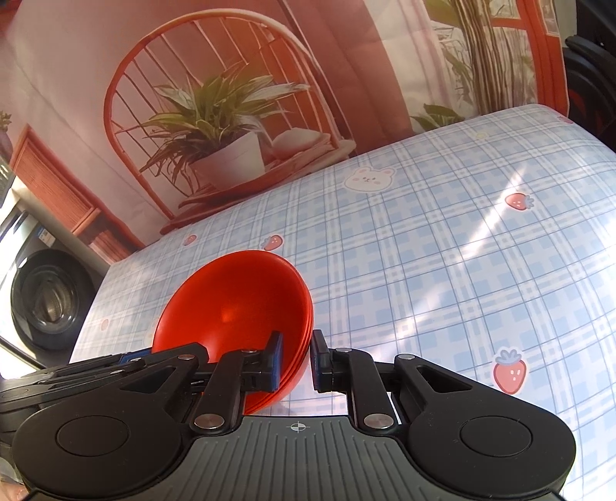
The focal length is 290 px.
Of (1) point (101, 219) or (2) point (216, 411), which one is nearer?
(2) point (216, 411)

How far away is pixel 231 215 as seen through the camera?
433 millimetres

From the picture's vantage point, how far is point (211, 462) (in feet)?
0.143

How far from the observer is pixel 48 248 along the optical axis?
1.002 metres

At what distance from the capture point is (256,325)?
0.189m

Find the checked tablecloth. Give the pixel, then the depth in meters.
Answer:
(443, 277), 0.208 meters

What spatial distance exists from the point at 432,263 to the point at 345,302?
81 mm

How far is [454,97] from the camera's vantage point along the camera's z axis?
0.381 metres

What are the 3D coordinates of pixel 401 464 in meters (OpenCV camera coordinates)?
(0.020, 0.037, 0.042)

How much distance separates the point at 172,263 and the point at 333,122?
0.359 metres

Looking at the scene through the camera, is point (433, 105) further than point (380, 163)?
Yes

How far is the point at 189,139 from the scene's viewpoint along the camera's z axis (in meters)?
0.454

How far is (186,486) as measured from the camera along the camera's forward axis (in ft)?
0.120

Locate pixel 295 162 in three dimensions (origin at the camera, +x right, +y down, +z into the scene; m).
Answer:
(0.000, -0.195, 0.502)

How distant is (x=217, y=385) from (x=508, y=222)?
0.257m

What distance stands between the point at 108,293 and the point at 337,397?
524 millimetres

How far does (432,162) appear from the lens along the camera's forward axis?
11.53 inches

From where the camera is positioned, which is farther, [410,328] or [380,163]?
[380,163]
